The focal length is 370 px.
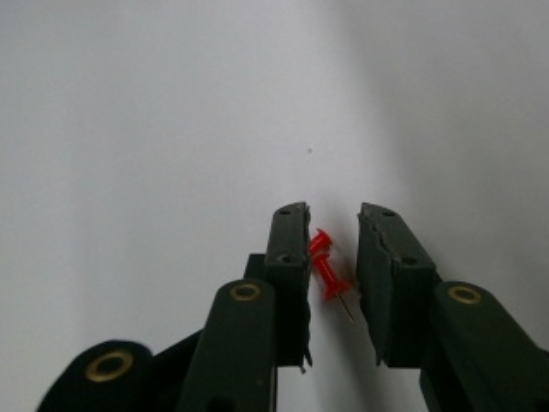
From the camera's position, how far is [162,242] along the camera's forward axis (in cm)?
17.6

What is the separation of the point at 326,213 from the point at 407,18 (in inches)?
3.54

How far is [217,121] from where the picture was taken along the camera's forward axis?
17.5cm

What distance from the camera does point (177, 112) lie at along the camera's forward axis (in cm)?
18.5

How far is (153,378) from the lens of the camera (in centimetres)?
5.8

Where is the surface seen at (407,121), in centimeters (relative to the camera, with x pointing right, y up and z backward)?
(5.3, 3.4, -14.4)

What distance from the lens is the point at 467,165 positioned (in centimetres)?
13.4

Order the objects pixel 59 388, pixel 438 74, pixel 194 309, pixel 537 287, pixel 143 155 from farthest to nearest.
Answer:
1. pixel 143 155
2. pixel 194 309
3. pixel 438 74
4. pixel 537 287
5. pixel 59 388

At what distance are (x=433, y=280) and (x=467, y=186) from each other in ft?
0.25

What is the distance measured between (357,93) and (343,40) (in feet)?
0.09

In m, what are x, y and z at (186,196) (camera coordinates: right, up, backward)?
(-0.040, 0.004, -0.175)

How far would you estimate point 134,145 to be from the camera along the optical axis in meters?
0.19

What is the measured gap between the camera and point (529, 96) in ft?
0.44

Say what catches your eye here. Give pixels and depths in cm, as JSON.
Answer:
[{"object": "table", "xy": [148, 129], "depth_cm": 19.0}]

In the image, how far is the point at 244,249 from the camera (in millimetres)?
160

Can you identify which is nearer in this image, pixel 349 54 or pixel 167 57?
pixel 349 54

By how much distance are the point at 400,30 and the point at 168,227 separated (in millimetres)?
134

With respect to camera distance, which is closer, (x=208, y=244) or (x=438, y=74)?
(x=438, y=74)
